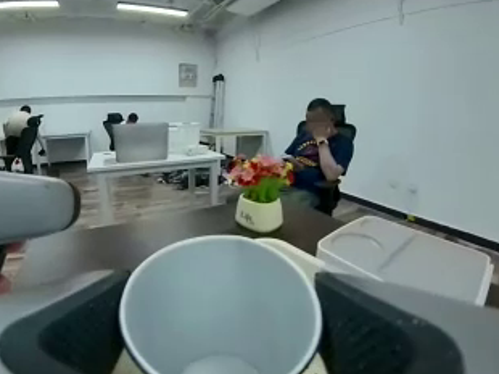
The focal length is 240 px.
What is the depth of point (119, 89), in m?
4.855
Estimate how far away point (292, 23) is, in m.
3.380
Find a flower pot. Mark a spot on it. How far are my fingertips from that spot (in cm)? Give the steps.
Where the fingertips would meet: pixel (206, 267), depth ≈ 10.7 cm
Flower pot: pixel (261, 218), depth ≈ 58.2 cm
Ahead = object depth - fingertip depth = 58.2 - 10.7 = 47.5 cm
Right of the fingertips ≈ 10.5 cm
Down from the fingertips ≈ 10.7 cm
Straight-line distance = sqrt(ahead^2 + right^2 + down^2) = sqrt(47.5^2 + 10.5^2 + 10.7^2) = 49.8 cm
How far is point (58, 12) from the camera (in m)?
3.686
